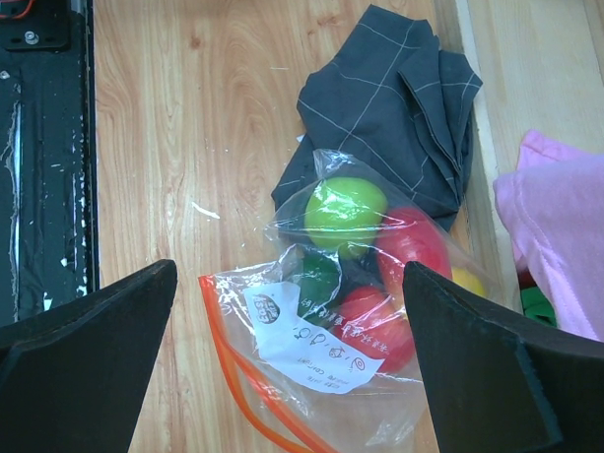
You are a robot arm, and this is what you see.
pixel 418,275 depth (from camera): 13.3 cm
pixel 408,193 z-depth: 40.8 cm
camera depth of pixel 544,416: 6.4 cm
